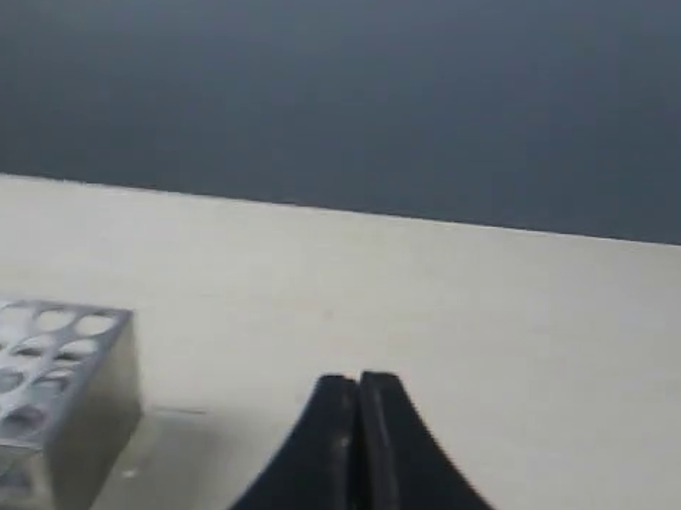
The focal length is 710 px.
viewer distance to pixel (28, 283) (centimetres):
62.4
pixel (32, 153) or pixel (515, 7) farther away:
pixel (32, 153)
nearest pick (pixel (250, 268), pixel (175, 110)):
pixel (250, 268)
